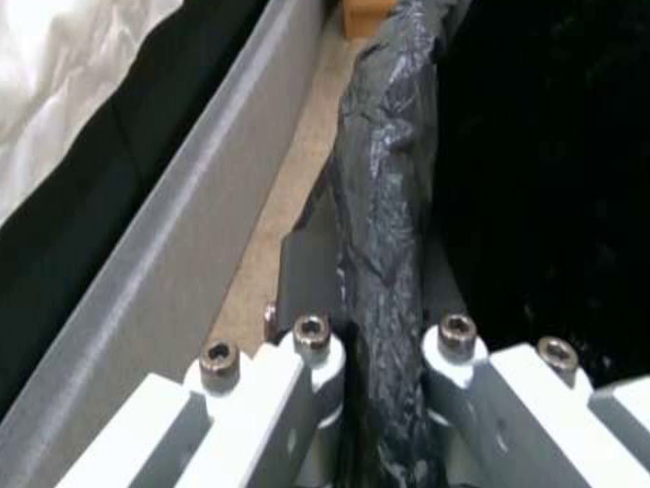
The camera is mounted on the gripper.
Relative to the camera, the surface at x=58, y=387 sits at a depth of 42 cm.
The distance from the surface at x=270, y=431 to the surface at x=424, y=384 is 3 cm.
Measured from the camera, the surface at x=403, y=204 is 10 cm away.
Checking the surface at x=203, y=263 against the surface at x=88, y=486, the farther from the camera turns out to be the surface at x=203, y=263.
